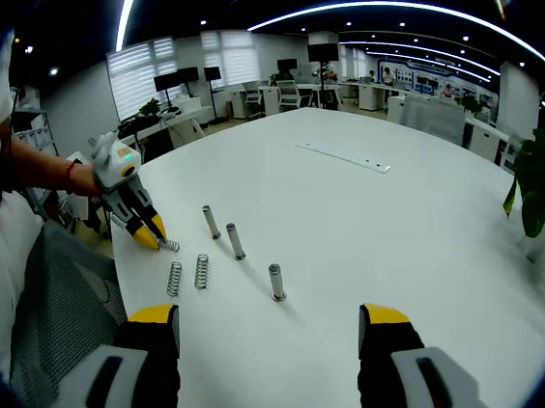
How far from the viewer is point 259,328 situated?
0.19 m

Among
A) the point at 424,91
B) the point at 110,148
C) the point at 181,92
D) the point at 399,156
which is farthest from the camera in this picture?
the point at 424,91

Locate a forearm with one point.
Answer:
(39,172)

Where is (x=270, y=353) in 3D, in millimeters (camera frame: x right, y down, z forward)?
(-2, 154, 168)

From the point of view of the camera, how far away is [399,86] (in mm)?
4648

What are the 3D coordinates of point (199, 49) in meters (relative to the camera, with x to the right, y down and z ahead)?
(-1.702, -3.702, 3.569)

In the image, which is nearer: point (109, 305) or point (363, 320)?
point (363, 320)

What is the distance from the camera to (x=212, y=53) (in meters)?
3.80

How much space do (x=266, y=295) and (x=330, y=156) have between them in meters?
0.43

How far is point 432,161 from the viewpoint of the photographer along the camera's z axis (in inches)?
19.02

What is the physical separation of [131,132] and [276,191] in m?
2.19

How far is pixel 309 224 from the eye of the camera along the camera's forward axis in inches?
12.82

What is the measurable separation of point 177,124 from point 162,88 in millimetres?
1779

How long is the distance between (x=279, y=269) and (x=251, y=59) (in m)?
5.89

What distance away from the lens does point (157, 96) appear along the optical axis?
3532mm

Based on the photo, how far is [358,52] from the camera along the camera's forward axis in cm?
563.7

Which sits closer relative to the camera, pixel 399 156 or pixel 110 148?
pixel 110 148

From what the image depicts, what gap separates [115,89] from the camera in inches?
109.83
